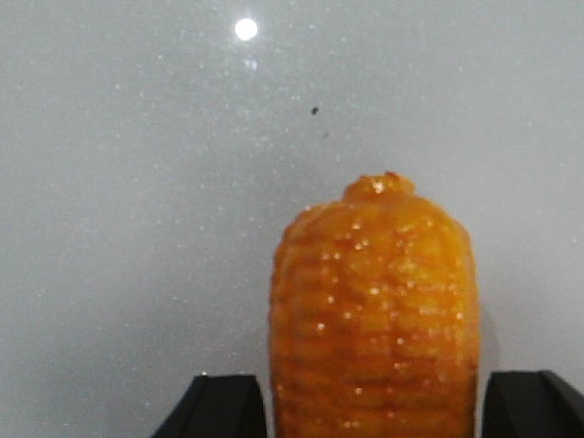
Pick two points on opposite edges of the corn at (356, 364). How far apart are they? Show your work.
Actual size ≈ 3.8 cm
Endpoints: (271, 364), (476, 364)
Apparent size = 476 - 271 = 205 px
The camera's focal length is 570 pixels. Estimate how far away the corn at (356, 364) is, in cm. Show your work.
Distance from the camera = focal length * actual size / apparent size = 570 * 3.8 / 205 = 10.6 cm
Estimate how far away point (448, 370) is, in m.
0.102
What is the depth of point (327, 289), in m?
0.104
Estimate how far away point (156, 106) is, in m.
0.157
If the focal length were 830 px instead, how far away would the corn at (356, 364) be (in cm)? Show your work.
Distance from the camera = focal length * actual size / apparent size = 830 * 3.8 / 205 = 15.4 cm
